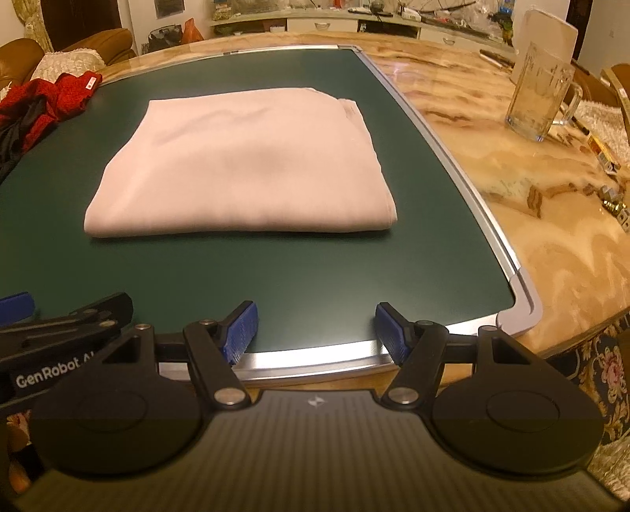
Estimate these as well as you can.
Input: dist the point at (428, 329) to the point at (462, 227) (cm)? No need to be exact. Spell it out.
Output: Sixteen centimetres.
Input: Which one is closer up, the point at (530, 197) or the point at (128, 241)?
Output: The point at (128, 241).
Input: Can you tell me whether the point at (428, 329) or the point at (230, 30) is closer to the camera?
Output: The point at (428, 329).
Input: Find the distance between the point at (462, 227) and the camera. Report lengths in cm. No need to be exact. Spell it out.
Output: Twenty-two centimetres.
